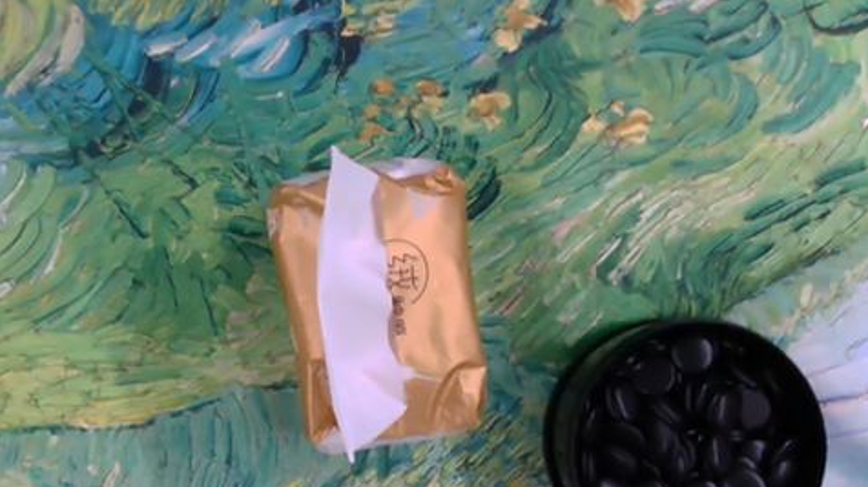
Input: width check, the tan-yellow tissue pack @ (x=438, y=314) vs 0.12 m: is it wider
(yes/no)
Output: no
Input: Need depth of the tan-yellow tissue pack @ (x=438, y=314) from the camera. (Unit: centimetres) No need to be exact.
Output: around 39 cm
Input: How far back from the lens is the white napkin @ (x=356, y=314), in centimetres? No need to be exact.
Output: around 36 cm
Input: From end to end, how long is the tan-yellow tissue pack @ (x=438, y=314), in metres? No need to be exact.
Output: around 0.13 m
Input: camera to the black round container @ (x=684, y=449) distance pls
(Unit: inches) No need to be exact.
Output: around 16 in
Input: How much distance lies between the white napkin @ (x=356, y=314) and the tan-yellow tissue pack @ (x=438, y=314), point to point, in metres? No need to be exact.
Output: around 0.05 m
